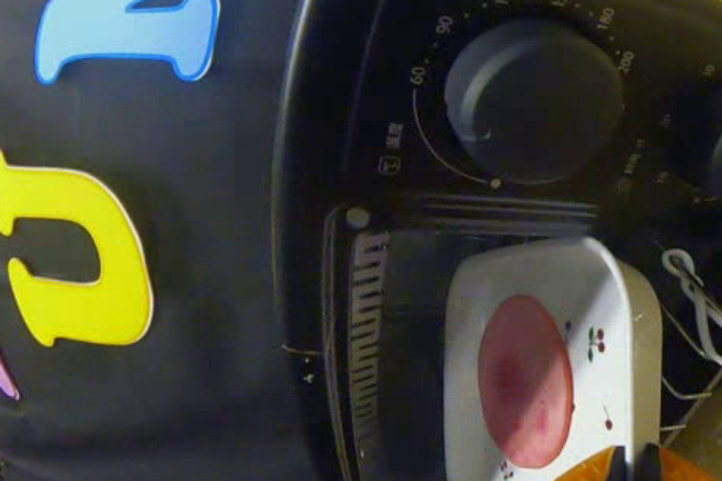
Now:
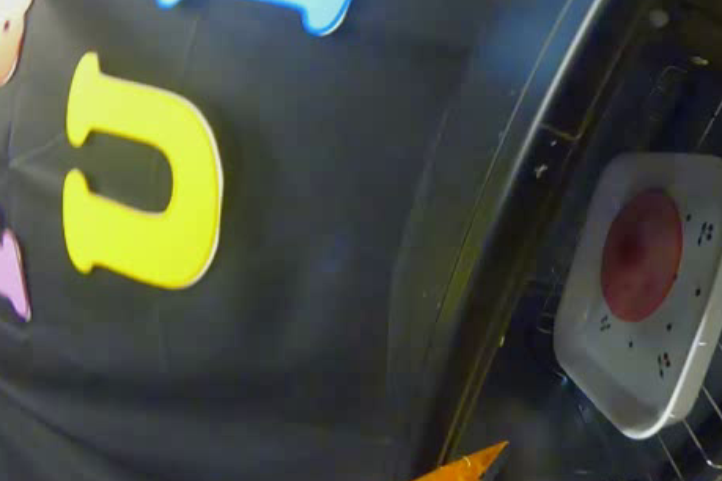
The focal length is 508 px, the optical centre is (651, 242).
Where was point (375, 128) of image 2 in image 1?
[262, 163]
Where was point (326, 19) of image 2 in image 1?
[195, 65]
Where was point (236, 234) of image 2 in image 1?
[167, 286]
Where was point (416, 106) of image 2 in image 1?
hidden
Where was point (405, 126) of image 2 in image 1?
hidden
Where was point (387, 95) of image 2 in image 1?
[266, 128]
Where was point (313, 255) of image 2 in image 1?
[239, 292]
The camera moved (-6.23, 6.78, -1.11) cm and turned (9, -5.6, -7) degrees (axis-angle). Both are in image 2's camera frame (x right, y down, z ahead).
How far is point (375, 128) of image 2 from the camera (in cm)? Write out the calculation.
Same point in image 1: (262, 163)
Lens distortion: too large to triangulate
Depth by eye ≈ 47.9 cm
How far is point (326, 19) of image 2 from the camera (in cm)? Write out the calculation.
Same point in image 1: (195, 65)
Lens distortion: too large to triangulate
Depth by eye ≈ 40.7 cm
